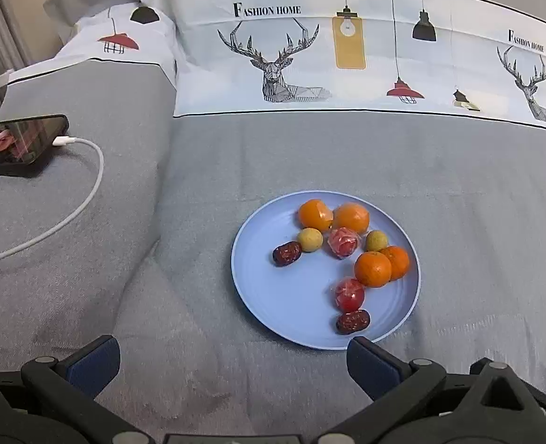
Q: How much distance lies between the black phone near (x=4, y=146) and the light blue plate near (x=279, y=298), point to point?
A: 31.9 centimeters
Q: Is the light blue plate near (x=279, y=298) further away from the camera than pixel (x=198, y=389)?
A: yes
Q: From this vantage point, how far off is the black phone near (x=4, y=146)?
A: 26.1 centimeters
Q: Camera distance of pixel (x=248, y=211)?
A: 43.2 centimeters
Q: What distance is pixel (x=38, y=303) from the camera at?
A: 19.8 centimeters
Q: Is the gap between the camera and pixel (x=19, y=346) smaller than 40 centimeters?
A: yes
